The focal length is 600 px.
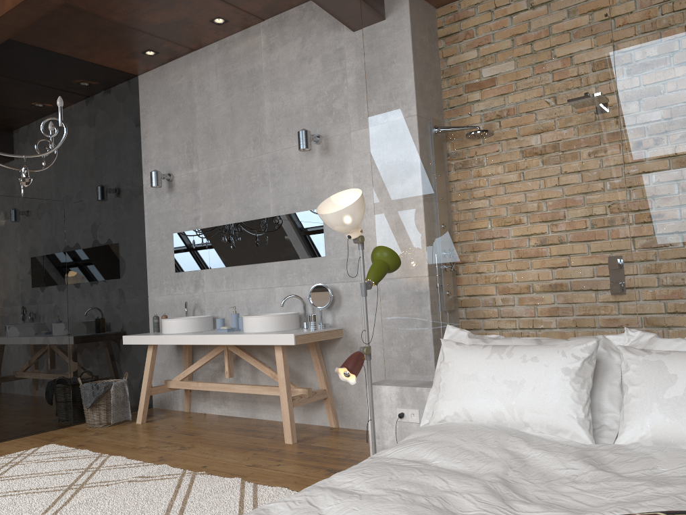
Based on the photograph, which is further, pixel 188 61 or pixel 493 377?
pixel 188 61

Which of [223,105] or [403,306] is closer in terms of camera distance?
[403,306]

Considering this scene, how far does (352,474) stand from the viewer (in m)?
2.10

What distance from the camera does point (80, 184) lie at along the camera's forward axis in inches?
217

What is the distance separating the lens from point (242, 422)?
4.97m

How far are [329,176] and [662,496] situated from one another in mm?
3397

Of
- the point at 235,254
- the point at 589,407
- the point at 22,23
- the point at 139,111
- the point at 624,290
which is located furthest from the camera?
the point at 139,111

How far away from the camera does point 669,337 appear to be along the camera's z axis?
269 centimetres

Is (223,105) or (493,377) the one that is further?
(223,105)

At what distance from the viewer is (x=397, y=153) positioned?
3547 millimetres

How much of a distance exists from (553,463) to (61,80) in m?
5.27

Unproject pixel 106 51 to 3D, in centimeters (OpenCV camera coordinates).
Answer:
(-217, -189, 550)

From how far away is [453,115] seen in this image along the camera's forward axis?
10.9 ft

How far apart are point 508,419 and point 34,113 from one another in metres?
4.77

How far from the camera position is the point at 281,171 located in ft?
16.2

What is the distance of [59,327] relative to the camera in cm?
526

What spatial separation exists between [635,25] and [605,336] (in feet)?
4.76

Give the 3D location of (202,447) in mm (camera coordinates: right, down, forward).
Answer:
(-996, 1340, 4238)

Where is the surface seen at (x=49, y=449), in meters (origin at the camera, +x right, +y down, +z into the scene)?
(-2.16, 1.41, 4.41)

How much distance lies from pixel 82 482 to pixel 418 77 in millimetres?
3086

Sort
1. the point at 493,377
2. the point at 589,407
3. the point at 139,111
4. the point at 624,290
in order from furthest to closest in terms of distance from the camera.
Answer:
1. the point at 139,111
2. the point at 624,290
3. the point at 493,377
4. the point at 589,407

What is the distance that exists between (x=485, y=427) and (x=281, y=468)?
1596mm

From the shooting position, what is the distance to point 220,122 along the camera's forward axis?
539cm
